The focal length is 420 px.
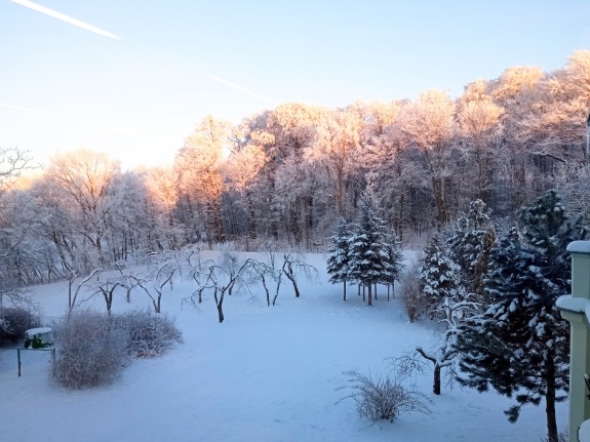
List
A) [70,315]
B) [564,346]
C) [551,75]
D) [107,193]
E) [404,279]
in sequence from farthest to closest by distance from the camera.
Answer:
[107,193]
[551,75]
[404,279]
[70,315]
[564,346]

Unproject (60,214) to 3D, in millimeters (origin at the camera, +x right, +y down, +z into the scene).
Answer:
(-15255, -403, 27234)

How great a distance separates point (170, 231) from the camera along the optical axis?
33258 millimetres

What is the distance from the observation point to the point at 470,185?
28.2m

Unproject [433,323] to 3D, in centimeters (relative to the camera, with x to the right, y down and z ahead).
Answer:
(625, 463, 1865)

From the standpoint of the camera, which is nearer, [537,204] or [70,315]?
[537,204]

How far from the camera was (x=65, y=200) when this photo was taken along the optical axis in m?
27.7

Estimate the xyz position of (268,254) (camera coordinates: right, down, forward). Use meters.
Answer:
(-1.64, 2.09, 25.66)

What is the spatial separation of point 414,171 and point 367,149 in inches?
159

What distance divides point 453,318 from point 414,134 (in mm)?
19826

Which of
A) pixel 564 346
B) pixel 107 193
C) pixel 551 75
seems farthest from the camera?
pixel 107 193

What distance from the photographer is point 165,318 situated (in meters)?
14.6

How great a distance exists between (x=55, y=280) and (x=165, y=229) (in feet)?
30.6

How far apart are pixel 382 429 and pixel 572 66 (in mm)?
21838

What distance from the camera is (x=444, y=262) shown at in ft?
59.8

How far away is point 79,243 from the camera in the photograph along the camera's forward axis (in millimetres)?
27419

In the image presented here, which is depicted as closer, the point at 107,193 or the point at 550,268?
the point at 550,268

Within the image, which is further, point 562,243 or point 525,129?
point 525,129

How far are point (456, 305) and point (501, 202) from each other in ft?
74.1

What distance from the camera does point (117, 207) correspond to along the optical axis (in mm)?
30163

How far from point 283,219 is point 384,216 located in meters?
9.06

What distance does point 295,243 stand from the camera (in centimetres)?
3266

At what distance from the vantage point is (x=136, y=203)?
3424 centimetres
